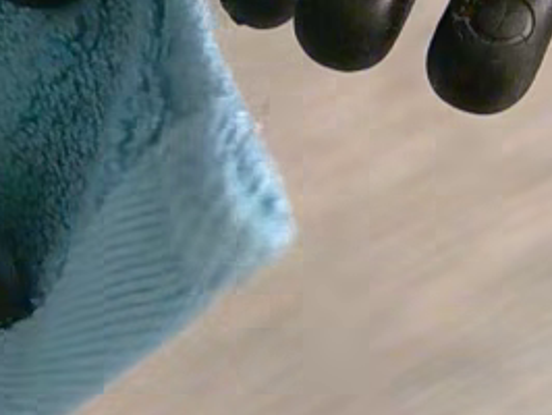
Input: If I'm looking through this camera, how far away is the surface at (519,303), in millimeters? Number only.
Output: 508
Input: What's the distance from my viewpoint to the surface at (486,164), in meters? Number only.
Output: 0.497
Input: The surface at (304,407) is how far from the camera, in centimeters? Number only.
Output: 51.8
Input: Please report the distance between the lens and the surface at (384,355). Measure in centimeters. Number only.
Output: 51.3
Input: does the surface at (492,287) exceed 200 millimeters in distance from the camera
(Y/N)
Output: Y.
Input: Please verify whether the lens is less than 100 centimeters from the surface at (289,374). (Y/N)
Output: Y.
